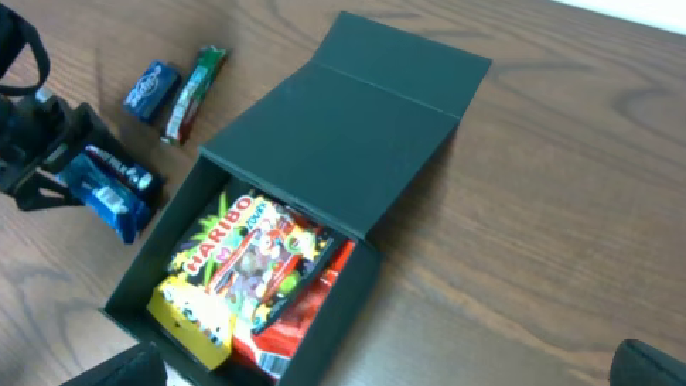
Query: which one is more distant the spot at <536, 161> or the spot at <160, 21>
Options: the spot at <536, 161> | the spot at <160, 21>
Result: the spot at <160, 21>
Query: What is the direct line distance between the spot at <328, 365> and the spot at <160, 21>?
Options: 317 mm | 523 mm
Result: 523 mm
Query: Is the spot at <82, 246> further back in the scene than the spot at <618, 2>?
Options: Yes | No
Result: Yes
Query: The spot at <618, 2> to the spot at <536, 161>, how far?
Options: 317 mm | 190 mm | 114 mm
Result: 190 mm
